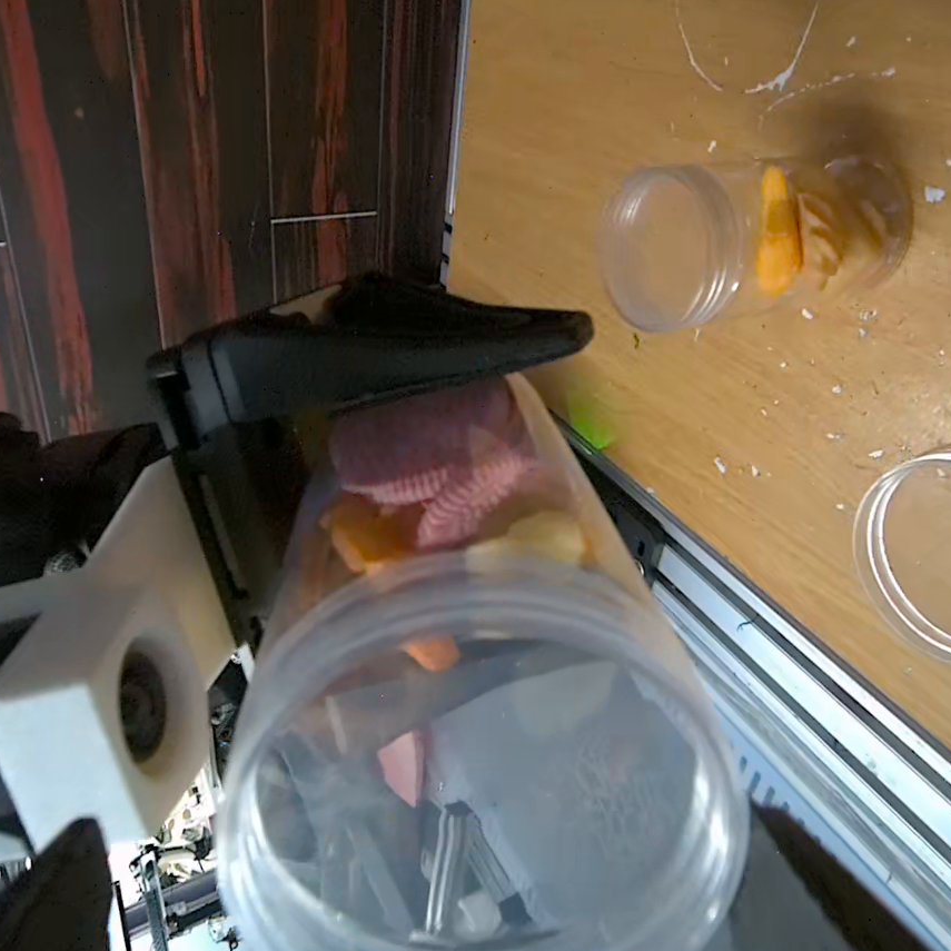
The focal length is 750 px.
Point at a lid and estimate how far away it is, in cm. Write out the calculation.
Location: (474, 854)
Endpoints: (227, 775), (747, 830)
Size in the image = sqrt((747 - 227)^2 + (830 - 775)^2) = 523 px
Real size ≈ 6.1 cm
Depth = focal length * real size / size in the image = 750 * 6.1 / 523 = 8.7 cm
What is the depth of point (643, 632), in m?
0.087
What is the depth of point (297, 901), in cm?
9.2
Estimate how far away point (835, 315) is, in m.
0.381
